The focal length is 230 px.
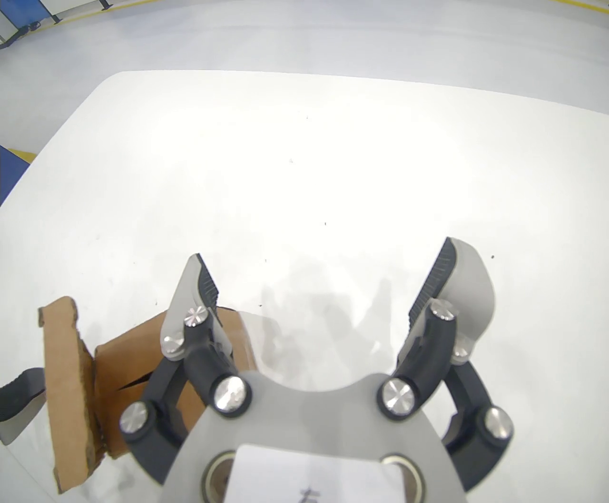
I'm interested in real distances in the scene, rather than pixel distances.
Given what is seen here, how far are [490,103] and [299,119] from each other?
0.257m

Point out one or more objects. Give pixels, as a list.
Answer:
- carton [129, 367]

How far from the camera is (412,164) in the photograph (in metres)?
0.276

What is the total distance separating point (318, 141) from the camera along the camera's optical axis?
0.307m

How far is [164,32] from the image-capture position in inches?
78.53

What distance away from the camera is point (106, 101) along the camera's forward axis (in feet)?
1.402

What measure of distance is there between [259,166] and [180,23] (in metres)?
2.925

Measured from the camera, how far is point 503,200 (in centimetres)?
24.4

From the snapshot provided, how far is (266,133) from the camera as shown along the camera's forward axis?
0.326 metres

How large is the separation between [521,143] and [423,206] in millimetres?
156

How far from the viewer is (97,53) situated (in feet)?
6.762

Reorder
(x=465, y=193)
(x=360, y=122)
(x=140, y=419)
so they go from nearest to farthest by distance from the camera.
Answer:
(x=140, y=419) < (x=465, y=193) < (x=360, y=122)

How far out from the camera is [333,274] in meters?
0.234

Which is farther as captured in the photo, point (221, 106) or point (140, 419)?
point (221, 106)

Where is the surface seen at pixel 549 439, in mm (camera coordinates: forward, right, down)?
(159, 186, 156)

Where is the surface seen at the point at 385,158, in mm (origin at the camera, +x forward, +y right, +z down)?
(284, 92, -103)

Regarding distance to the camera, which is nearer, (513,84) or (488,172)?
(488,172)

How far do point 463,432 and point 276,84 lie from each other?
44.6 cm
